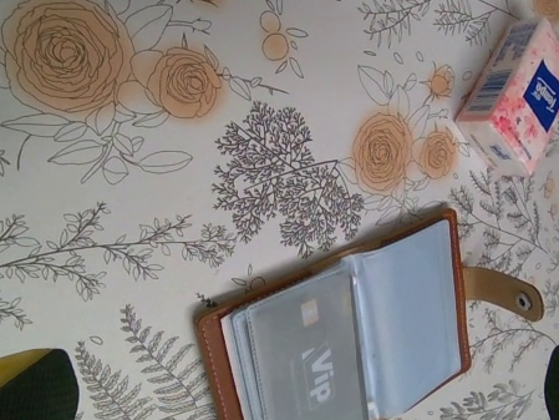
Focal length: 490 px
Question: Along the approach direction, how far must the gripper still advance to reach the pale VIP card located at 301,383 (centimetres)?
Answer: Around 9.0 centimetres forward.

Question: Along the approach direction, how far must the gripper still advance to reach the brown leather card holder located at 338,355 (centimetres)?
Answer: Around 10.3 centimetres forward.

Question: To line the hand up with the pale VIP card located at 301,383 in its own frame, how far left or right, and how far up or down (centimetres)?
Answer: The alignment correction needed for the pale VIP card located at 301,383 in gripper coordinates is 0.2 centimetres to the left and 10.2 centimetres down.

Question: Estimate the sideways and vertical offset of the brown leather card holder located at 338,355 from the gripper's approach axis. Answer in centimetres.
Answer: Move 1.6 centimetres to the right and 9.8 centimetres down.

